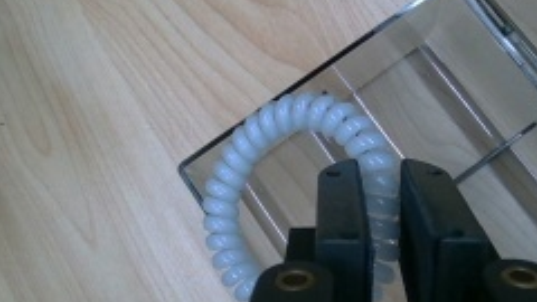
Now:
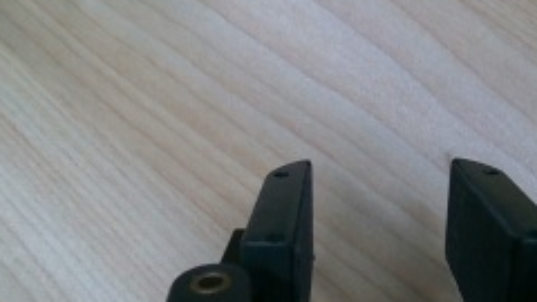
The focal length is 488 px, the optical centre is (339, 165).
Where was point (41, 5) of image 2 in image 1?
out of view
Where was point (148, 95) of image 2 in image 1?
out of view
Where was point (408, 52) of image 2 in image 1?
out of view
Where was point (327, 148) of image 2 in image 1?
out of view
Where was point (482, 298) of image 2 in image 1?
on the gripper
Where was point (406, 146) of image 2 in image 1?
out of view
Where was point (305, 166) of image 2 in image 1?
on the gripper
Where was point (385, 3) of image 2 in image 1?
out of view
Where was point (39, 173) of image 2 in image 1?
out of view
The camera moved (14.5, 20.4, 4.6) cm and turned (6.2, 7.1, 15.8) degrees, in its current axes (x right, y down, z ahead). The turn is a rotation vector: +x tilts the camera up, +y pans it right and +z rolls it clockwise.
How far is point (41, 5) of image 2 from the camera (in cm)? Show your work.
In image 1: out of view, so can't triangulate
Depth by eye ≈ 13.2 cm
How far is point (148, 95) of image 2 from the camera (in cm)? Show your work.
In image 1: out of view, so can't triangulate
Depth by eye ≈ 12.5 cm
